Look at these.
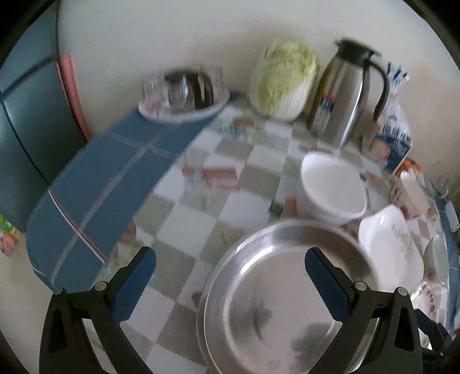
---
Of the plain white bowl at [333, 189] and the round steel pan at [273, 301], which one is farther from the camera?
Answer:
The plain white bowl.
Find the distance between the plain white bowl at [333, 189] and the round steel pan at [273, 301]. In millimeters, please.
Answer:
Approx. 217 millimetres.
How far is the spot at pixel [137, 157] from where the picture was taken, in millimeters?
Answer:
Approx. 312 millimetres.
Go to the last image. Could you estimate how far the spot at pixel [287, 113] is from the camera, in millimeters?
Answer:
Approx. 370 millimetres.
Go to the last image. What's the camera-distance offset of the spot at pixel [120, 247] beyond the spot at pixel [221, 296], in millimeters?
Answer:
Approx. 35 millimetres.
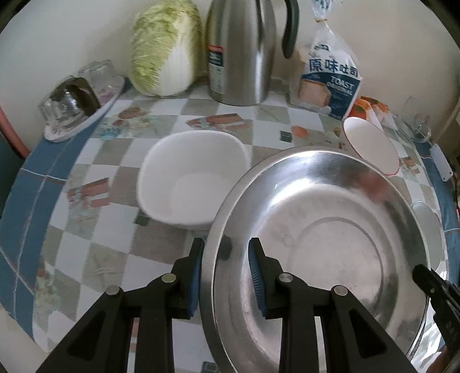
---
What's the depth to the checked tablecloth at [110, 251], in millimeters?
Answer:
Approx. 188 millimetres.
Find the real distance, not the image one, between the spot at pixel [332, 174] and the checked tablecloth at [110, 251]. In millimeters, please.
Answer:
Approx. 268 millimetres.
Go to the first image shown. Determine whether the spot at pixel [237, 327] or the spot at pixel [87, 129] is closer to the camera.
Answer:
The spot at pixel [237, 327].
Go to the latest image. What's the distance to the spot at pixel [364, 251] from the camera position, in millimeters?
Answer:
Approx. 146 millimetres.
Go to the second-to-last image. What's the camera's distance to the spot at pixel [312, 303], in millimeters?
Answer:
Approx. 176 millimetres.
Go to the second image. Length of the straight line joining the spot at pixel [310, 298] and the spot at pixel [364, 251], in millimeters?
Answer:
Approx. 138 millimetres.
